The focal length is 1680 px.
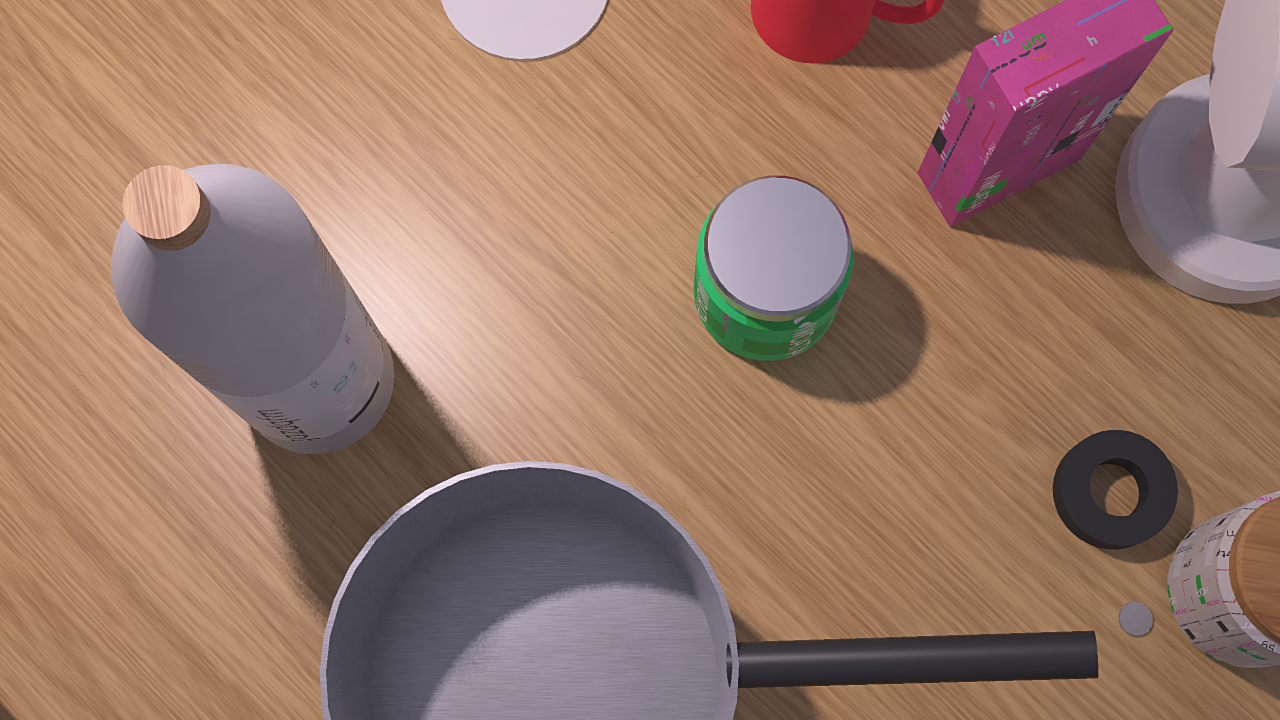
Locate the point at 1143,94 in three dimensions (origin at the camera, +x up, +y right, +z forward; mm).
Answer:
(156, 296, 990)

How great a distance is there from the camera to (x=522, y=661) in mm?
913

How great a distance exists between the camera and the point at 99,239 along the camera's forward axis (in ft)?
3.195

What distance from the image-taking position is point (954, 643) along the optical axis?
788 mm

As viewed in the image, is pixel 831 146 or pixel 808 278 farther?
pixel 831 146

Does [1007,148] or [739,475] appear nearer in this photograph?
[1007,148]

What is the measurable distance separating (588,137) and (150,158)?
0.256 m

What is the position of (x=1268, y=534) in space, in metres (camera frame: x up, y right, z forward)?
(-0.085, 0.306, 0.821)

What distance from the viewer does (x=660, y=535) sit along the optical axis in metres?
0.878

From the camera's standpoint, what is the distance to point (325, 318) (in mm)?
766

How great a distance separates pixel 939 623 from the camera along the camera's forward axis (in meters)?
0.920

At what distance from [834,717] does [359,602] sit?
263mm

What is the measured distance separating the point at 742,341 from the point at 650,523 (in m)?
0.118

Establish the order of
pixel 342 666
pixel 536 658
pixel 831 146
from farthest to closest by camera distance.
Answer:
pixel 831 146 > pixel 536 658 > pixel 342 666

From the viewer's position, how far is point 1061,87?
0.799 m

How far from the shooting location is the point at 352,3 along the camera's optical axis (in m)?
1.007

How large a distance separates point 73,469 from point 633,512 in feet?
1.058
